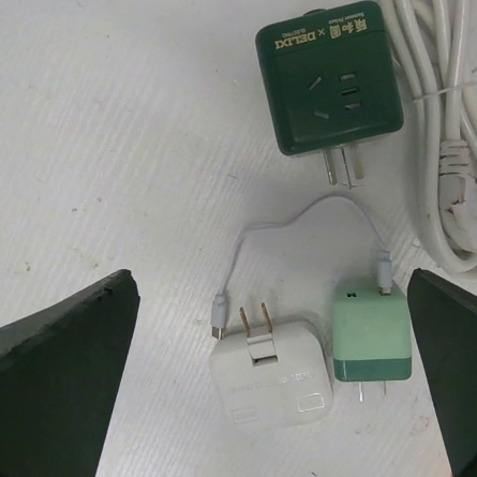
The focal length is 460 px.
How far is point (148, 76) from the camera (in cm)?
25.8
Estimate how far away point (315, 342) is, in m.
0.252
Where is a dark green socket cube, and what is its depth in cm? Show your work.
Pixel: (323, 48)
Endpoints: (315, 12), (343, 144)
Apparent span = sqrt((343 - 315)^2 + (144 - 12)^2) = 135 px
Real span: about 5.6 cm
Depth = focal length * real span / apparent span = 460 * 5.6 / 135 = 19.1 cm
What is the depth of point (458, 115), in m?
0.221
